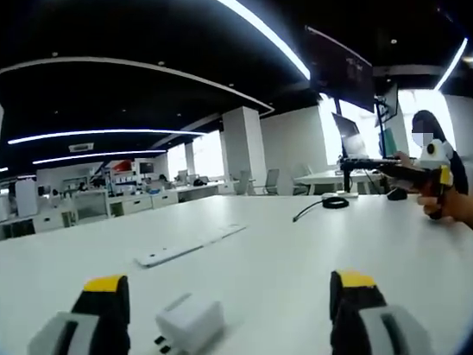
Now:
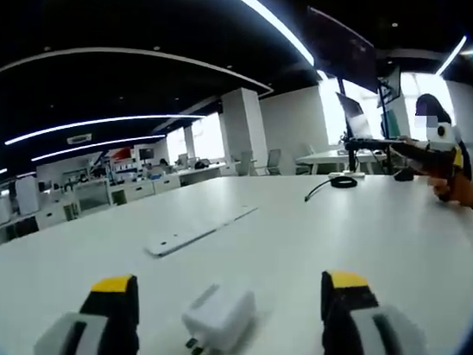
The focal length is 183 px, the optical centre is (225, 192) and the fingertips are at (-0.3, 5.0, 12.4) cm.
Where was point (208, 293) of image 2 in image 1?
[181, 299]
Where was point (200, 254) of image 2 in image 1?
[185, 267]
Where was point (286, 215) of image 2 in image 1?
[276, 234]
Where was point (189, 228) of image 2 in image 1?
[179, 243]
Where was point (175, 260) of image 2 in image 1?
[162, 271]
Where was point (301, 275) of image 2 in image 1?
[282, 293]
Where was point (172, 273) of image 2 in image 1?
[157, 282]
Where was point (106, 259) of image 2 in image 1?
[98, 266]
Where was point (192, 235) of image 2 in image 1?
[180, 249]
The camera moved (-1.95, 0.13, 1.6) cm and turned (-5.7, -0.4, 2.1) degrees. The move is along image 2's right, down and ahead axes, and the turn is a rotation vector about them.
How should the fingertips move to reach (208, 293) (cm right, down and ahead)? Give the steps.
Same point in image 1: (181, 299)
Lens distortion: too large to triangulate
Depth ≈ 12.1 cm
Right of the camera ≈ -1.3 cm
Down from the camera ≈ 7.5 cm
Offset = (right, down, depth) − fingertips = (-1.3, 7.5, 12.1) − (-0.3, 5.0, 12.4) = (-1.0, 2.5, -0.3) cm
Is that point where the fingertips would close? no
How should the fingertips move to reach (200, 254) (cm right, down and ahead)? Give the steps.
Same point in image 1: (185, 267)
Lens distortion: too large to triangulate
Depth ≈ 25.8 cm
Right of the camera ≈ -3.8 cm
Down from the camera ≈ 9.2 cm
Offset = (right, down, depth) − fingertips = (-3.8, 9.2, 25.8) − (-0.3, 5.0, 12.4) = (-3.5, 4.2, 13.4) cm
Is that point where the fingertips would close? no
